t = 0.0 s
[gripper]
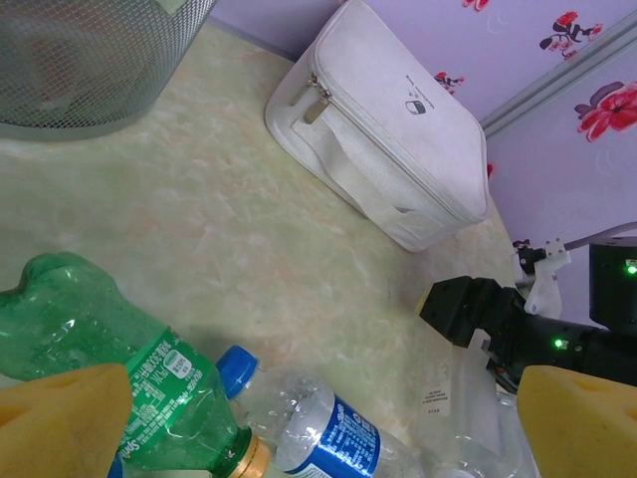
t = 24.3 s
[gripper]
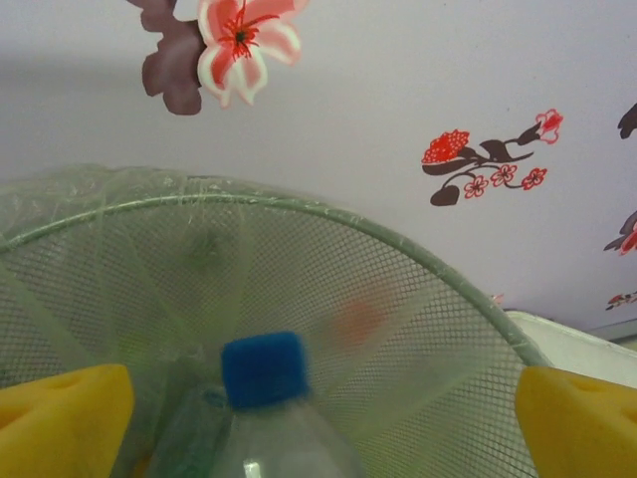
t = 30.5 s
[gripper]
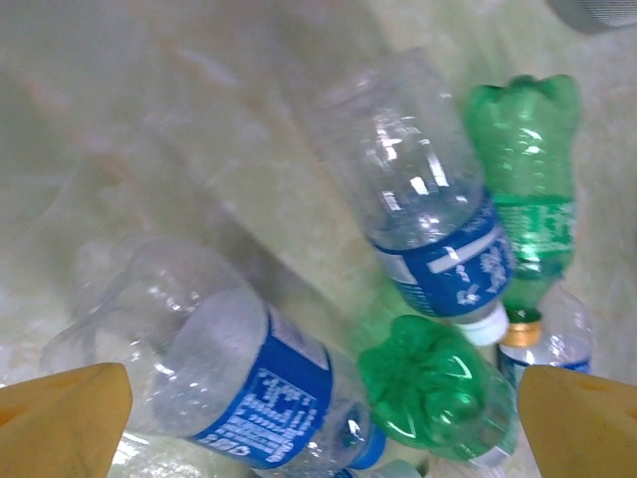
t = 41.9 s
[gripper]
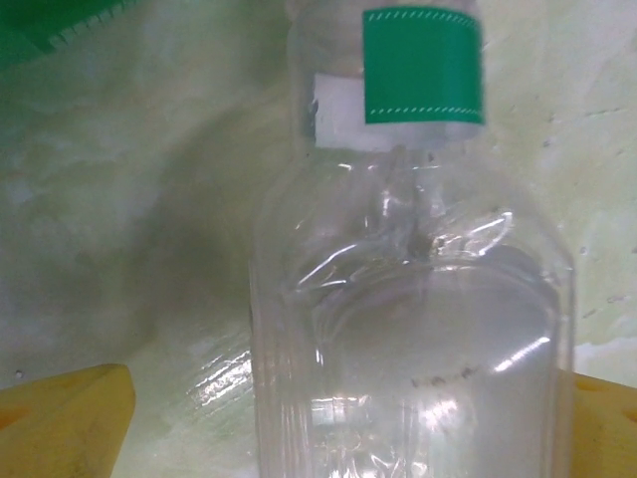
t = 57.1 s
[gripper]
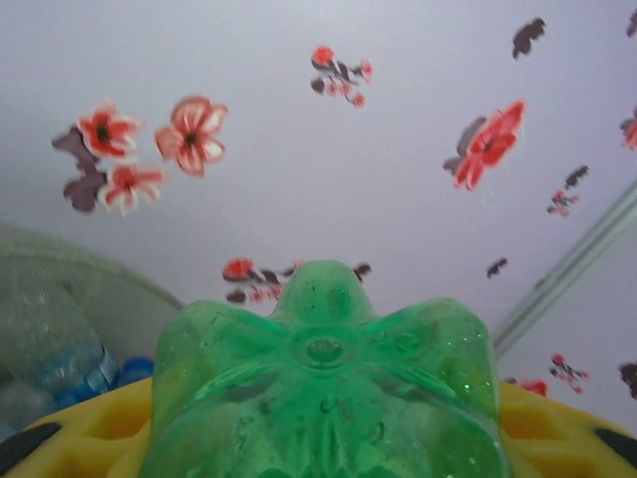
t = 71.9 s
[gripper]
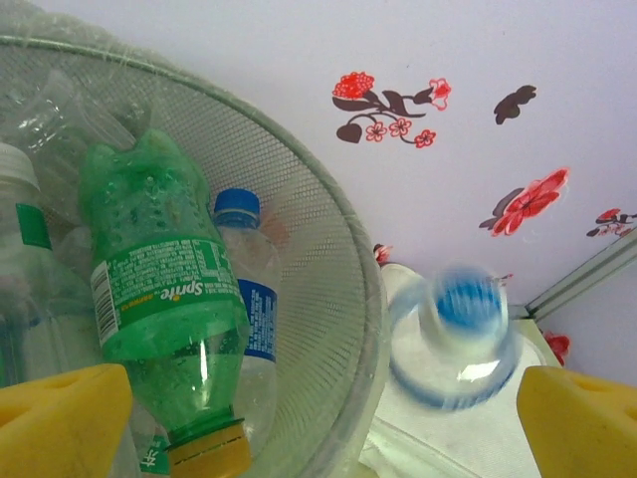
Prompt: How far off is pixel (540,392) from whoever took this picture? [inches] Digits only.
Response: 3.3

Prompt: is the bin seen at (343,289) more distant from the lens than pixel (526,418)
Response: yes

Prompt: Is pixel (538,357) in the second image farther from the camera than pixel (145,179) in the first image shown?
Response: no

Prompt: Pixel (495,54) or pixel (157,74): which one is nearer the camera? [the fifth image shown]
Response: pixel (157,74)

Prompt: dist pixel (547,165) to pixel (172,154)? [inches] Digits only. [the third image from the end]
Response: 4.2

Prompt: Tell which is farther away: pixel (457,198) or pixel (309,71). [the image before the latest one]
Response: pixel (457,198)

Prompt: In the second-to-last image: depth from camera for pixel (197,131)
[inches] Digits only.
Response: 13.2

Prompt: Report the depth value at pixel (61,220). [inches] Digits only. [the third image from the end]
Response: 3.9

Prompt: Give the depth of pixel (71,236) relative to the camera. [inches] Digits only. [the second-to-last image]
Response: 13.5

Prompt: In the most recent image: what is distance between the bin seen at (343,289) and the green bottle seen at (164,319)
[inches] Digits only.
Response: 3.6

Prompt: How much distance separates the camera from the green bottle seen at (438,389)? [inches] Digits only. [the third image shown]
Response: 6.9

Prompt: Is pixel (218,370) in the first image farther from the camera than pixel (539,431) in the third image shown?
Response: yes

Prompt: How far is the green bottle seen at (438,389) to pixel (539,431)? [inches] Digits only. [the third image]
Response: 3.8

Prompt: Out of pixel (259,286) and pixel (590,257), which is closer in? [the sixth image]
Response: pixel (259,286)

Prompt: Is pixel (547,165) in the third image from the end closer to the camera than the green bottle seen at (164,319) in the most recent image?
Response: yes

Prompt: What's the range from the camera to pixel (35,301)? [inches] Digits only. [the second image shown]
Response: 6.9

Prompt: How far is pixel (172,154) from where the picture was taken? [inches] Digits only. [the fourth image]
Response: 4.0

